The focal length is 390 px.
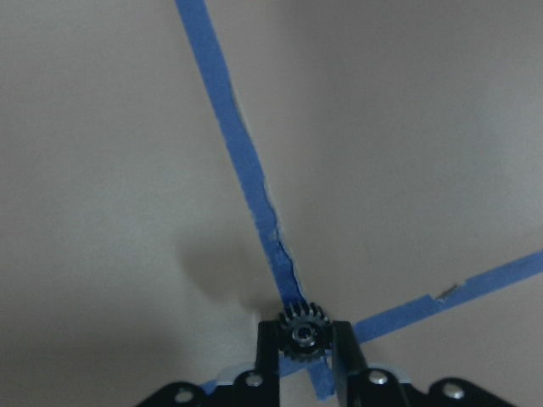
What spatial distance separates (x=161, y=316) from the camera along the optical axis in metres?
0.16

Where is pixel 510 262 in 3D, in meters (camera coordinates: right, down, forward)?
(0.102, 0.025, 0.170)

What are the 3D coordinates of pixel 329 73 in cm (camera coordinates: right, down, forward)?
(2.1, -5.0, 15.0)

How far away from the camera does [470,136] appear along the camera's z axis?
0.524 ft

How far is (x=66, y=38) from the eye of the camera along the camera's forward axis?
139mm

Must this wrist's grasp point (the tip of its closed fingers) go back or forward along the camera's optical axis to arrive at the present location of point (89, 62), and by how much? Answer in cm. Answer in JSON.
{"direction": "back", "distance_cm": 2.0}

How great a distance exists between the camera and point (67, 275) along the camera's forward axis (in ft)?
0.49

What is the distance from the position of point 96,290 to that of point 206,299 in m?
0.04

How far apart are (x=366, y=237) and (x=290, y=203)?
1.36 inches

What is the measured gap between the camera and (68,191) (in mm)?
146

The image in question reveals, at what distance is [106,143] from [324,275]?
9.9 cm

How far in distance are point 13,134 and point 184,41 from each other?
0.230 feet

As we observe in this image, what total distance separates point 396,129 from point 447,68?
3.1 centimetres

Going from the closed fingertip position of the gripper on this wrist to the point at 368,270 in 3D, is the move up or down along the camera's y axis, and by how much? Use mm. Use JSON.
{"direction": "up", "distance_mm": 30}

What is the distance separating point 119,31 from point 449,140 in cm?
13.2

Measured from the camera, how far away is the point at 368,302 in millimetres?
165

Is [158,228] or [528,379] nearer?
[158,228]

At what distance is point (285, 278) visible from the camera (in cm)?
16.0

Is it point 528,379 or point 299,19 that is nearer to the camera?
point 299,19

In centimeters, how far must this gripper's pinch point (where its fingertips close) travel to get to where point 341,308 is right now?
2.2

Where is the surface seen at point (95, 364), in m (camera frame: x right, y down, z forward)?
(-0.071, 0.063, 0.156)

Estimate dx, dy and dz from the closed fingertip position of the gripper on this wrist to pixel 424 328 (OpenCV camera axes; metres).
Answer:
(0.053, -0.004, 0.010)

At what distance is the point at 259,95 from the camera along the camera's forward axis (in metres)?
0.15

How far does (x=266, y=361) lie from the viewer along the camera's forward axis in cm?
12.3
